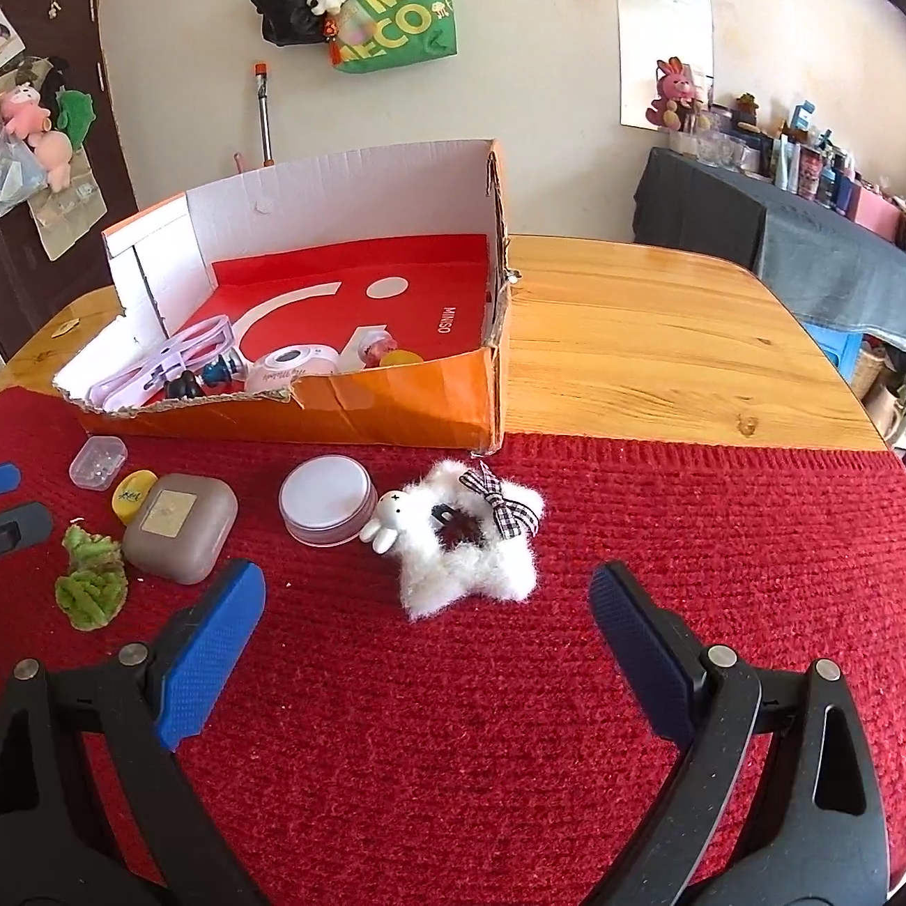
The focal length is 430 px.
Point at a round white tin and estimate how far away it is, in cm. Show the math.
Position in the image: (327, 498)
Endpoints: (283, 519), (372, 483)
Apparent size = √((372 - 283)² + (519 - 483)²) = 96 px
Physical size ≈ 3.8 cm
Depth = focal length × physical size / apparent size = 430 × 3.8 / 96 = 17.0 cm
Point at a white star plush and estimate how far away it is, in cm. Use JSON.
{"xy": [470, 550], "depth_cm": 14.1}
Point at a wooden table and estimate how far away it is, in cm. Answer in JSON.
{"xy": [651, 334], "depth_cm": 25.6}
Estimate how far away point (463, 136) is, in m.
1.005
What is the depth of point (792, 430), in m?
0.183
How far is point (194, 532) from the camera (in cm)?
15.3
